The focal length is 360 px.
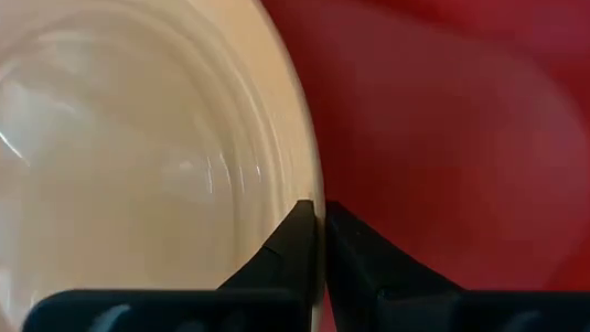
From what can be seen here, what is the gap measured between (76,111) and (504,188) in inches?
6.43

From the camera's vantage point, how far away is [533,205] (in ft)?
0.37

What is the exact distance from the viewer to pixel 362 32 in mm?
124

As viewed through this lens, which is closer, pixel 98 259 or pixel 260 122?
pixel 260 122

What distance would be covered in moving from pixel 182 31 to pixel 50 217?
10.1 cm

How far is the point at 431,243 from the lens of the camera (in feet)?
0.40

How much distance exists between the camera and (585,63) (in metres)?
0.10

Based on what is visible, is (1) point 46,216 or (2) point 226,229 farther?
(1) point 46,216

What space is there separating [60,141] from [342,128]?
0.391 ft

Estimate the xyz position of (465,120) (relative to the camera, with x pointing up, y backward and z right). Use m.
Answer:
(0.015, -0.116, 0.055)

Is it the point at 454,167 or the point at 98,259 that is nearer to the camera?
the point at 454,167

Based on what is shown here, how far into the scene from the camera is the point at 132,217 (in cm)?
14.3

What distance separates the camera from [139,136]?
0.14m

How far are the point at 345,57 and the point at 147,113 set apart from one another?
0.08 m

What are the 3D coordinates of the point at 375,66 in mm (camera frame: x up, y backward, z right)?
(34, -124, 28)

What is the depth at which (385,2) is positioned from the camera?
0.383 feet

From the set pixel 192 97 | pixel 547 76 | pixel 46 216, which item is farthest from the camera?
pixel 46 216

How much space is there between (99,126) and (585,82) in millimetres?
167

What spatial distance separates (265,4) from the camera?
0.435 feet

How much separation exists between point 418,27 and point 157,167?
107 mm

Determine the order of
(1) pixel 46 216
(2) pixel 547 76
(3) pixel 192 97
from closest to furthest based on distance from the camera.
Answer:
(2) pixel 547 76, (3) pixel 192 97, (1) pixel 46 216

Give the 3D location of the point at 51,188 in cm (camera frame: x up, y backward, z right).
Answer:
(-1.0, -15.2, -10.6)

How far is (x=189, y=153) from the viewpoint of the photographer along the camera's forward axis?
0.443ft
